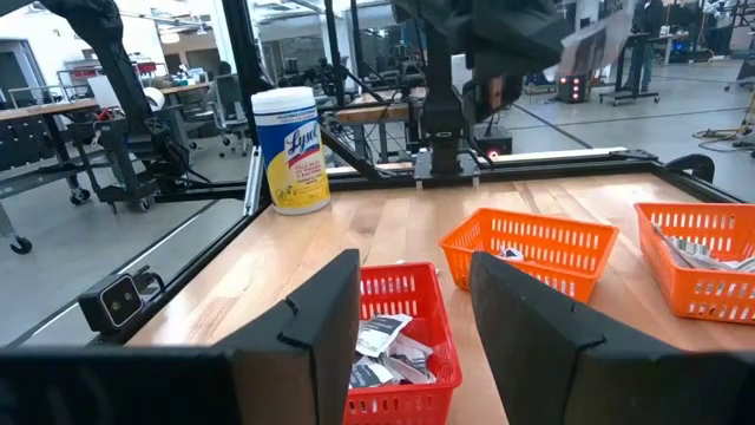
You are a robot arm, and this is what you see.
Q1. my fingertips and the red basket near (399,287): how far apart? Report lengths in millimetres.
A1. I estimate 273 mm.

